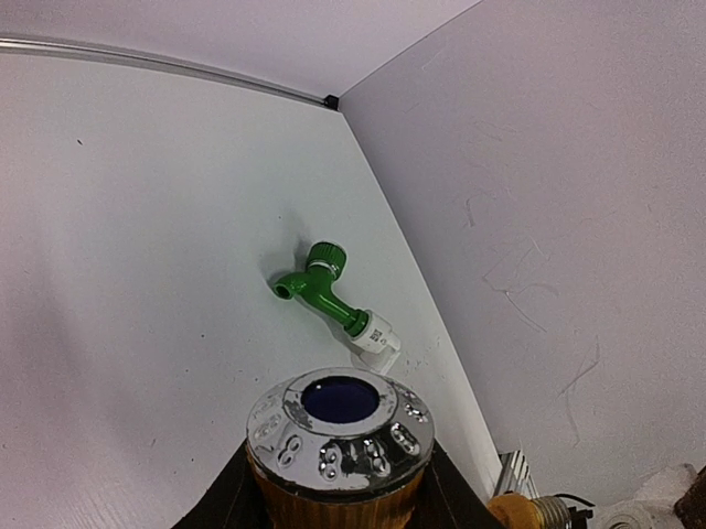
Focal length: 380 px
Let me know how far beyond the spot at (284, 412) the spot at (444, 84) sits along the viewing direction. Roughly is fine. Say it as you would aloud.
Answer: forty-nine centimetres
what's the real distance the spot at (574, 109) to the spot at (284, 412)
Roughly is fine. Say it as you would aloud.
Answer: fifty-nine centimetres
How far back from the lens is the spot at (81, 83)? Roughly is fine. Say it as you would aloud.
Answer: twenty-five centimetres
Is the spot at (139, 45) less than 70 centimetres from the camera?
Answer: yes
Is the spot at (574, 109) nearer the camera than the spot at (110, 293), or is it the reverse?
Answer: the spot at (110, 293)
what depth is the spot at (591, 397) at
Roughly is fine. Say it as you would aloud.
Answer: fifty-one centimetres
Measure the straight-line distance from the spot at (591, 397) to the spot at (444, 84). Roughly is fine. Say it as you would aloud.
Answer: fifty-eight centimetres
